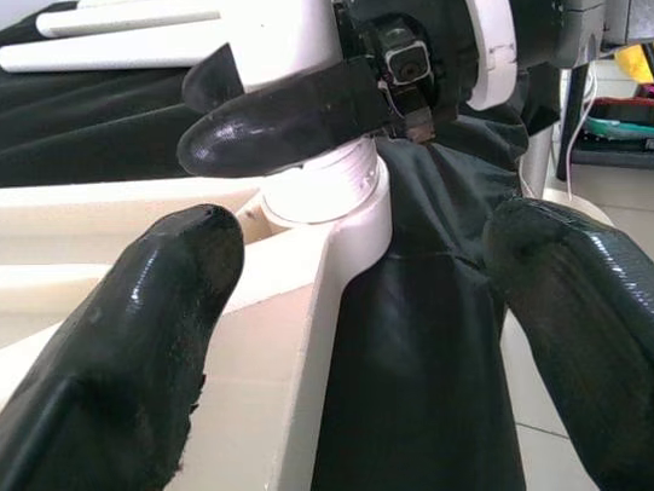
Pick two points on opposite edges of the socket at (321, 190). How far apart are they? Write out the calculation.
Actual span ≈ 5.8 cm
Endpoints: (267, 214), (379, 166)
Span in pixels = √((379 − 267)² + (214 − 166)²) = 122 px
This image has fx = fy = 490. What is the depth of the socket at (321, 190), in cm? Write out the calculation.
Distance from the camera = focal length × actual span ÷ span in pixels = 490 × 5.8 ÷ 122 = 23.3 cm
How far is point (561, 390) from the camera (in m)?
0.075
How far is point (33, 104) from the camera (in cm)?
47.1
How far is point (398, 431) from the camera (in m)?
0.188
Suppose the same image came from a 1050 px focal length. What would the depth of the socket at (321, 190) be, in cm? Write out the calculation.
Distance from the camera = focal length × actual span ÷ span in pixels = 1050 × 5.8 ÷ 122 = 49.9 cm
